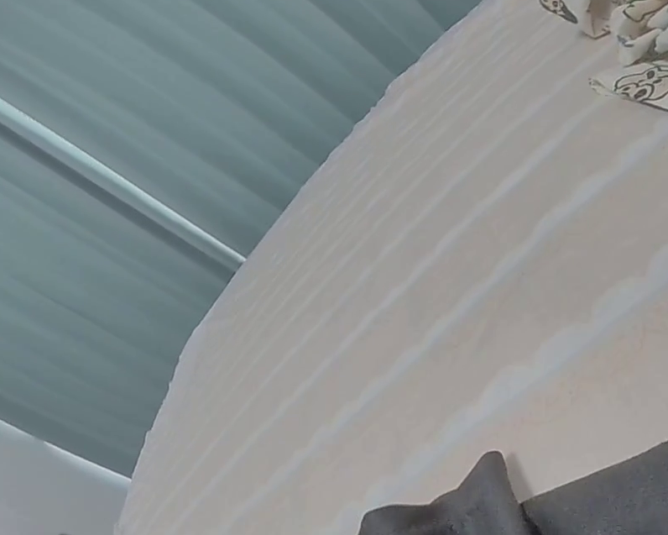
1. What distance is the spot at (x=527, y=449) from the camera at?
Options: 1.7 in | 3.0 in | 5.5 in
5.5 in
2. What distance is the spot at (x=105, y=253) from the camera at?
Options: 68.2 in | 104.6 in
68.2 in
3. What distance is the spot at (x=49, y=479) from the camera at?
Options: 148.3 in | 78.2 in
78.2 in
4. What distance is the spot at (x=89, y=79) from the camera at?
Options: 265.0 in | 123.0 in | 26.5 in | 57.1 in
57.1 in
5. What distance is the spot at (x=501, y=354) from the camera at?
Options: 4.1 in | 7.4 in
7.4 in
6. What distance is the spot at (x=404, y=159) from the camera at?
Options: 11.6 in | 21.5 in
21.5 in
